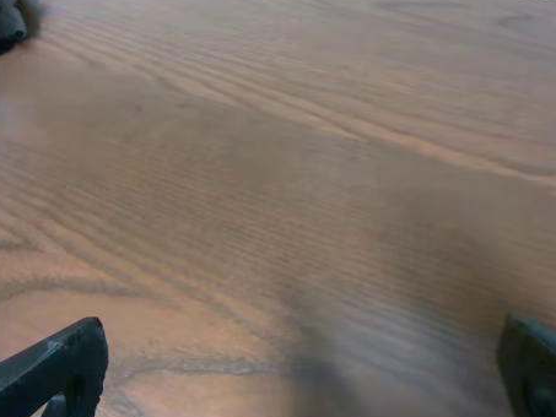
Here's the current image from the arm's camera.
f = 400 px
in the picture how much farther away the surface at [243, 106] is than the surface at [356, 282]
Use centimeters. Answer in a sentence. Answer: The surface at [243, 106] is farther from the camera than the surface at [356, 282] by 11.0 centimetres.
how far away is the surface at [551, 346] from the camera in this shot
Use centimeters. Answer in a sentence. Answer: The distance between the camera and the surface at [551, 346] comes out to 7.5 centimetres.
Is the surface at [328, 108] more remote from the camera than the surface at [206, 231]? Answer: yep
